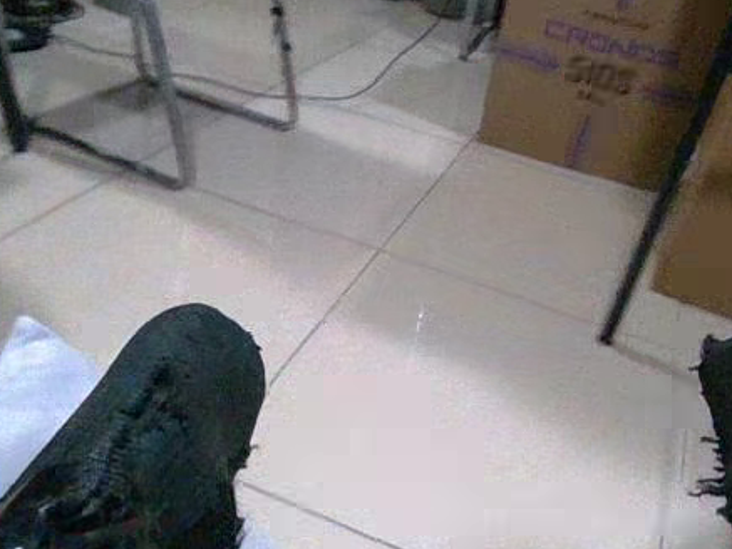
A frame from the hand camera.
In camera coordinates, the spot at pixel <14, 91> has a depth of 1.397m.
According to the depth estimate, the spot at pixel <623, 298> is 1.039m from the camera.
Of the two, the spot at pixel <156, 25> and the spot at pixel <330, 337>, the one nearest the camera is the spot at pixel <330, 337>.
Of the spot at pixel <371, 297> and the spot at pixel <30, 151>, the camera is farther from the spot at pixel <30, 151>.
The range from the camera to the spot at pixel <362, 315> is 1.096m.
